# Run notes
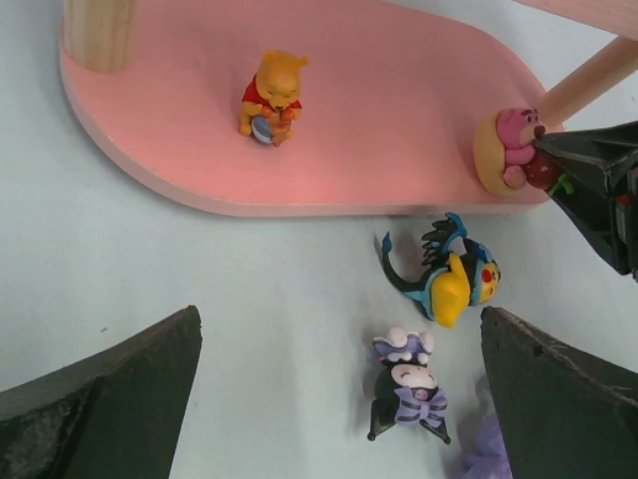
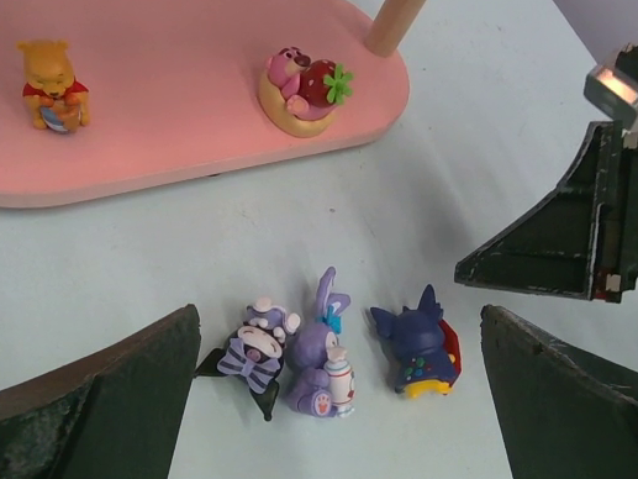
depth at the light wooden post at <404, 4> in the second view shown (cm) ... 39.6
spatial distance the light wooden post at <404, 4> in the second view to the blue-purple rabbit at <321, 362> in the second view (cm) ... 30.2
